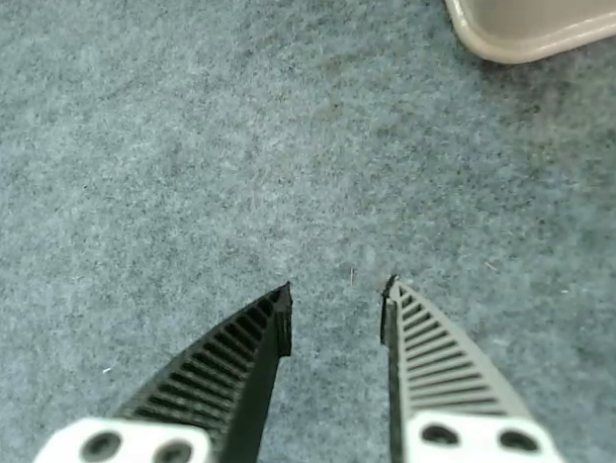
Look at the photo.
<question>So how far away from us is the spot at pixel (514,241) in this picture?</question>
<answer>12.9 cm</answer>
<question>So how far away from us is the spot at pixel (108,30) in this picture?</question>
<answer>20.5 cm</answer>
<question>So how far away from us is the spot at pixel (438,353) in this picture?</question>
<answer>9.7 cm</answer>
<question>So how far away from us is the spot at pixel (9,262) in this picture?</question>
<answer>20.0 cm</answer>
